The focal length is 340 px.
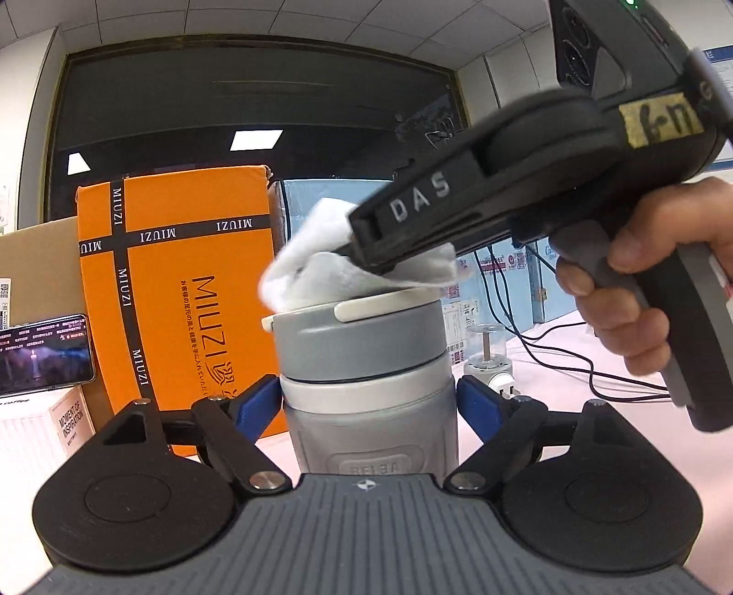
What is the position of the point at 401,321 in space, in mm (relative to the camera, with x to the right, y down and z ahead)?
(12, 8, 118)

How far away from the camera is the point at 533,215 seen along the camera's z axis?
10.6 cm

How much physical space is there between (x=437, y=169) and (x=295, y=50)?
9.100 ft

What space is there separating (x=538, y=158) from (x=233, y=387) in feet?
1.149

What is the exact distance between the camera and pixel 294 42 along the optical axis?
203.7 centimetres

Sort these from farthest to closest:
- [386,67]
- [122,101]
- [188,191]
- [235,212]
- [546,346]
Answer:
[386,67] > [122,101] > [546,346] > [235,212] > [188,191]

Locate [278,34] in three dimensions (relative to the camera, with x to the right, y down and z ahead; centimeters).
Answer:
(-66.4, -197.6, 193.0)

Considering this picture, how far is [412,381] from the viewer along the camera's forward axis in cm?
11.8

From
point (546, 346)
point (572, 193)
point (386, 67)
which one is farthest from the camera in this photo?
point (386, 67)

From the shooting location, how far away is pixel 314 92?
103.11 inches

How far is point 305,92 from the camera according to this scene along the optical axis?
2566 millimetres

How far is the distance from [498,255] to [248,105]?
9.154 ft

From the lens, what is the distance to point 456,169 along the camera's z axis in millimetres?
81

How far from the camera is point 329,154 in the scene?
358.0 cm

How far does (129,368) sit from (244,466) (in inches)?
11.83

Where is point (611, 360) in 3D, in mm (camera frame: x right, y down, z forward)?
(348, 87, 395)

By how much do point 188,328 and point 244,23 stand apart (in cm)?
248.7

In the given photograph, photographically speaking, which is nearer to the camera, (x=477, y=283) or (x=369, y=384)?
(x=369, y=384)

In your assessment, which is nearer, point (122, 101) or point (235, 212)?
point (235, 212)

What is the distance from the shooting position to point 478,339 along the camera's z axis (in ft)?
1.205

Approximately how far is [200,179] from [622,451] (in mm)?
372

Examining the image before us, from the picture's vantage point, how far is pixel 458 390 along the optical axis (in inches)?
5.44

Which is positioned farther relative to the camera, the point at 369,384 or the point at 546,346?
the point at 546,346
